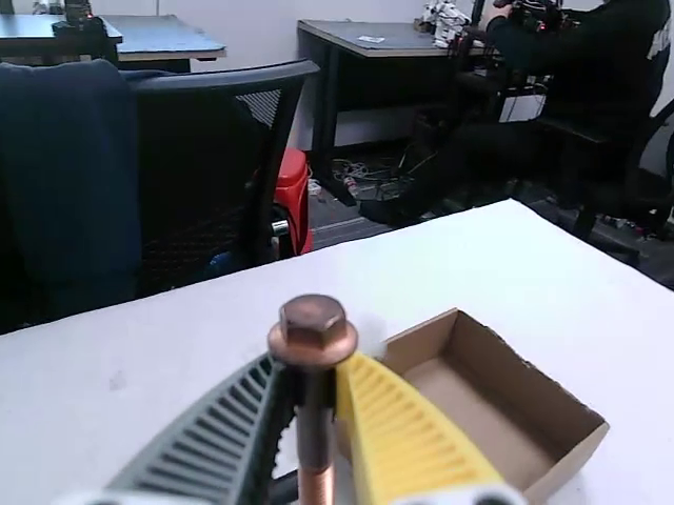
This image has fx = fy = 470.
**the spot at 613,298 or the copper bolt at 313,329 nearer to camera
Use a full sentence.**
Of the spot at 613,298 and the copper bolt at 313,329, the one in front from the camera's view is the copper bolt at 313,329.

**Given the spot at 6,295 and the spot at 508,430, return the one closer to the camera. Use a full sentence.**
Weighing the spot at 6,295 against the spot at 508,430 for camera distance, the nearer is the spot at 508,430.

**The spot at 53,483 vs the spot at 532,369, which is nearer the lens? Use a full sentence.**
Out of the spot at 53,483 and the spot at 532,369, closest to the camera is the spot at 53,483.

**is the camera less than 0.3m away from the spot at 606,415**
no

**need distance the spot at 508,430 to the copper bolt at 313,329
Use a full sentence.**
The spot at 508,430 and the copper bolt at 313,329 are 0.385m apart.

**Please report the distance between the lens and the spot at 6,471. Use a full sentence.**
The spot at 6,471 appears at a camera distance of 0.359m.

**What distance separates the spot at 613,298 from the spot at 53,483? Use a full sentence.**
As the crow flies, the spot at 613,298 to the spot at 53,483 is 0.644m.

